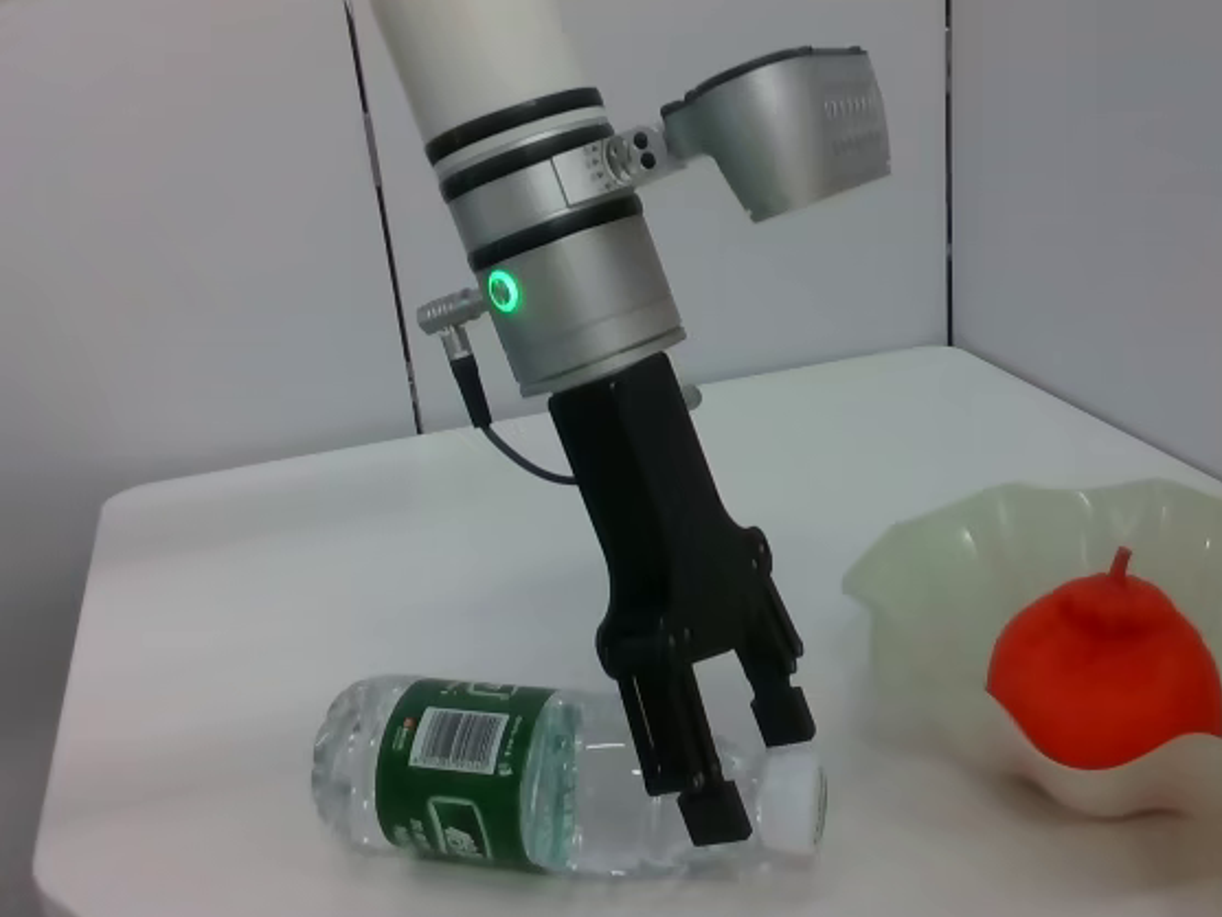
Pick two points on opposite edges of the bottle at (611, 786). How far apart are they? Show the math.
Actual span ≈ 18.2 cm
Edges: (315, 761), (826, 805)
Apparent span = √((826 − 315)² + (805 − 761)²) = 513 px
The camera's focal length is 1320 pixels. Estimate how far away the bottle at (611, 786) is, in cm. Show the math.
Depth = focal length × actual span / apparent span = 1320 × 18.2 / 513 = 46.8 cm
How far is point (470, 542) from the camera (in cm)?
73.5
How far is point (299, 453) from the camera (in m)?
0.889
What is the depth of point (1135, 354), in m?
0.796
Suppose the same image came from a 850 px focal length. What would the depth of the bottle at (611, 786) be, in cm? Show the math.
Depth = focal length × actual span / apparent span = 850 × 18.2 / 513 = 30.2 cm
